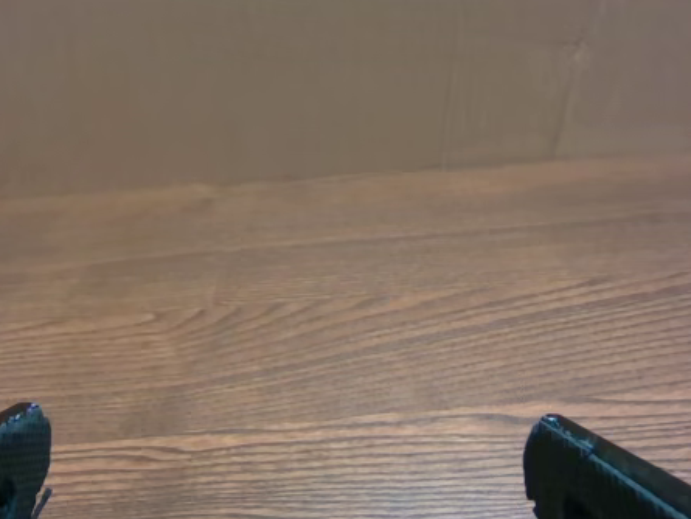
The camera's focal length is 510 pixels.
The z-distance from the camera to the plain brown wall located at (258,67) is 0.54 m.
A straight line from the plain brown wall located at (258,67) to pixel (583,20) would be 0.36 m long.
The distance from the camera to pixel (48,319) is 0.38 m.
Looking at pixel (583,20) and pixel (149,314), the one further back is pixel (583,20).
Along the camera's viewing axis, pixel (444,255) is 0.47 m out.
